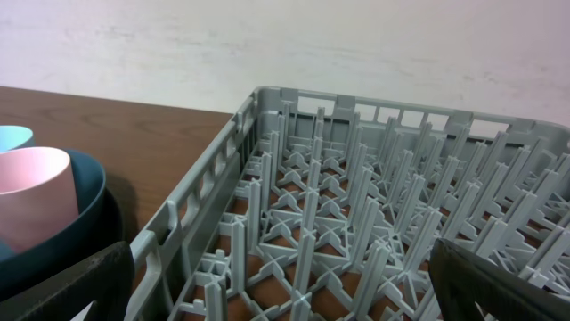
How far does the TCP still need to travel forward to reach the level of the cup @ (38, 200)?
13.0 centimetres
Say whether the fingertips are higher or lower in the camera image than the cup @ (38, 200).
lower
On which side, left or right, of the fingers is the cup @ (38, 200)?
left
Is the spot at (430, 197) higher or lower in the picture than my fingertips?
higher
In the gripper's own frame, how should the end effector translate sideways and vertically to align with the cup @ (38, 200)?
20.4 centimetres left, 5.9 centimetres down
